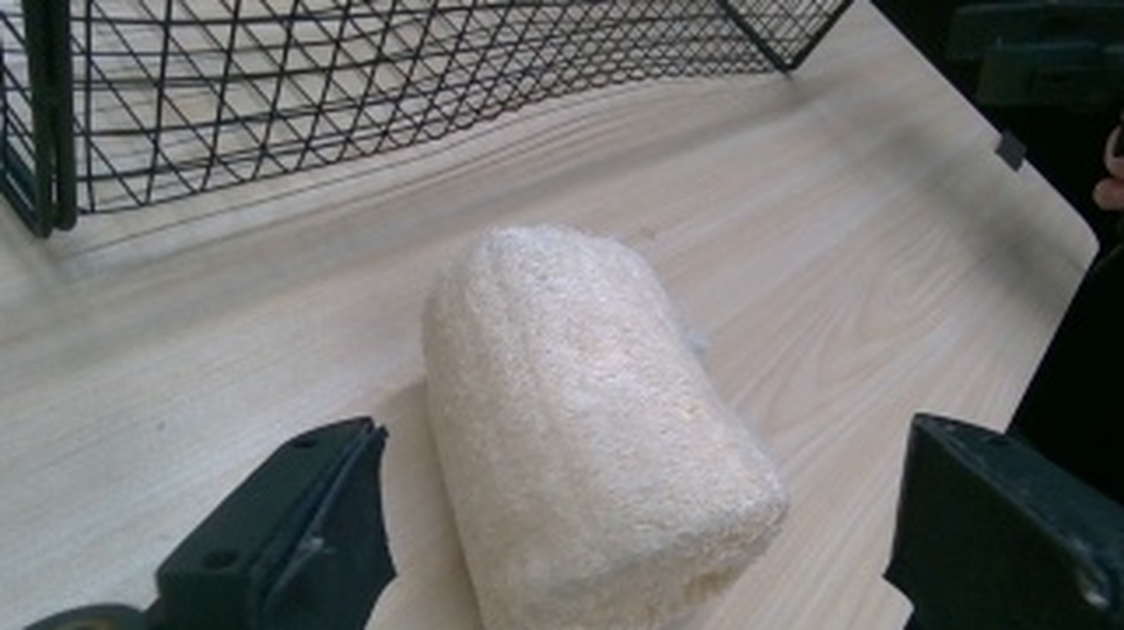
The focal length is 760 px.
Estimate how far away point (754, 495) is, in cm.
13.6
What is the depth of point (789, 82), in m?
0.400
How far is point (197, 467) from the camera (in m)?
0.158
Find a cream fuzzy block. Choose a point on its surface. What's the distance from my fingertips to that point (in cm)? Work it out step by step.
Where the fingertips would meet: at (632, 467), depth ≈ 11.4 cm
Cream fuzzy block: at (611, 477), depth ≈ 13.3 cm
Forward = object depth - fingertip depth = 13.3 - 11.4 = 1.9 cm
Right of the fingertips ≈ -0.2 cm
Down from the fingertips ≈ 0.3 cm
Straight-line distance = sqrt(forward^2 + right^2 + down^2) = sqrt(1.9^2 + (-0.2)^2 + 0.3^2) = 1.9 cm
